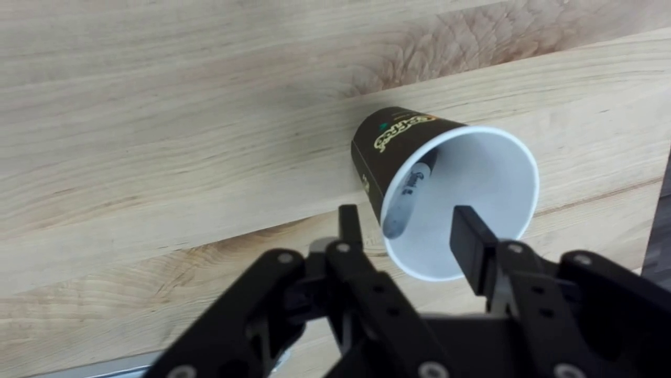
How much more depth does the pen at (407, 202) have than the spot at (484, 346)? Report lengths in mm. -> 111 mm.
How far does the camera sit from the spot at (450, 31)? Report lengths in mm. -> 268 mm.
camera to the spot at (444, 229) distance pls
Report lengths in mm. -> 241 mm.
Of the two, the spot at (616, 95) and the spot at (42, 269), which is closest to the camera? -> The spot at (42, 269).
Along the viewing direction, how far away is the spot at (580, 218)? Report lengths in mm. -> 373 mm.
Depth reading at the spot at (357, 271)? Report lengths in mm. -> 111 mm.
